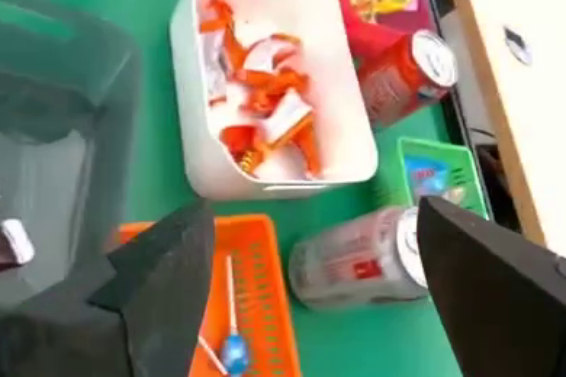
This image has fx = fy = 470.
(1) Hey, is the green basket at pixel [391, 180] within 0.5 m of your fingertips right now? (Y/N)
Solution: Y
(2) teleop check: sideways distance from claw to the orange soda can at pixel [408, 77]? A rough figure will do.
Solution: 0.10 m right
(3) distance camera the orange soda can at pixel [408, 77]
A rough figure will do.
Solution: roughly 0.39 m
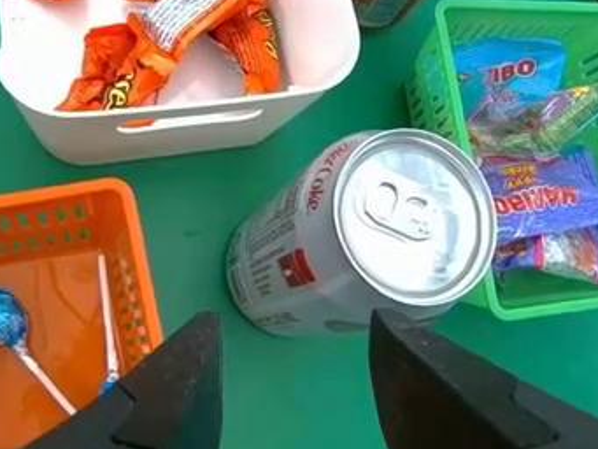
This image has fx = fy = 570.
(4) Hey, is the green tray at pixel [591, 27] within 0.4 m of your fingertips right now? (Y/N)
Solution: Y
(5) teleop check: sideways distance from claw to the silver can? A rough figure will do.
Solution: 0.03 m right
(6) distance camera the silver can
A rough figure will do.
Solution: roughly 0.16 m
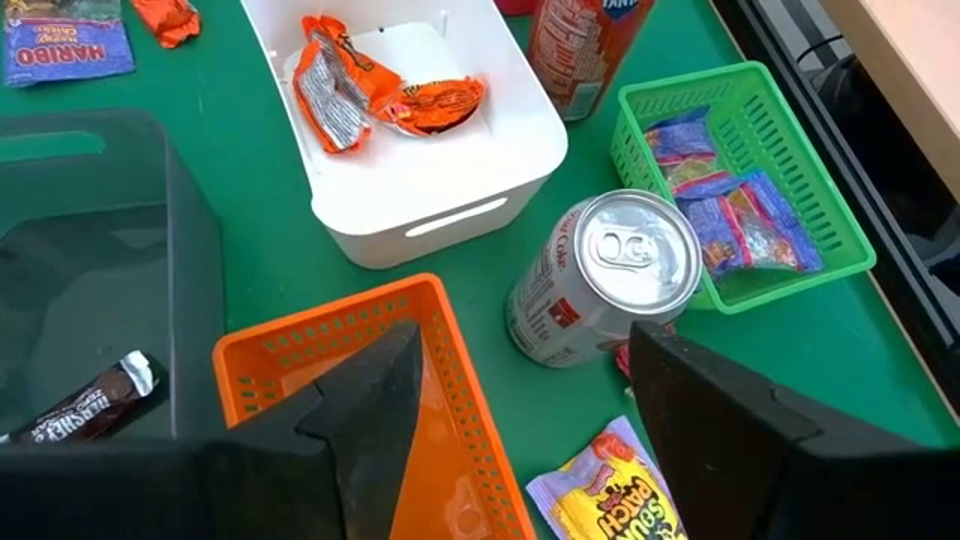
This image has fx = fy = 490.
(7) Hey, is the orange tray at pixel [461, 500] within 0.078 m of your fingertips right now? (Y/N)
Solution: N
(8) teleop check: sideways distance from claw to the yellow packet? A rough figure will do.
Solution: 0.06 m right
(9) distance camera the shiny metal can at pixel [611, 276]
A rough figure will do.
Solution: roughly 0.19 m
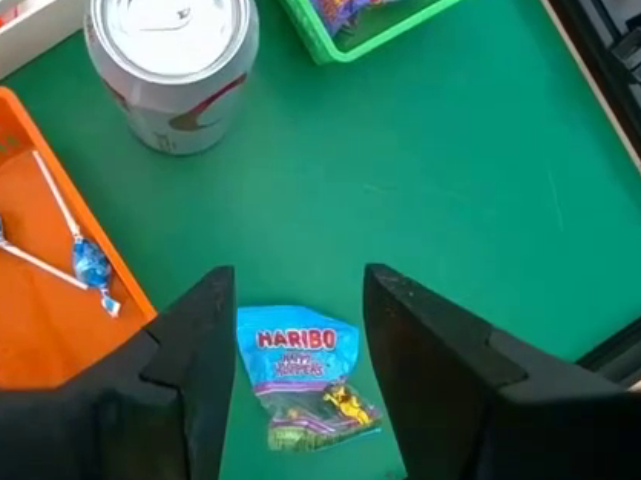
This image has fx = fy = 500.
(10) Hey, is the blue candy bag at pixel [299, 345] within 0.08 m of your fingertips right now? (Y/N)
Solution: N
(11) teleop check: sideways distance from claw to the silver can? A rough figure will do.
Solution: 0.04 m left
(12) distance camera the silver can
A rough figure will do.
Solution: roughly 0.17 m
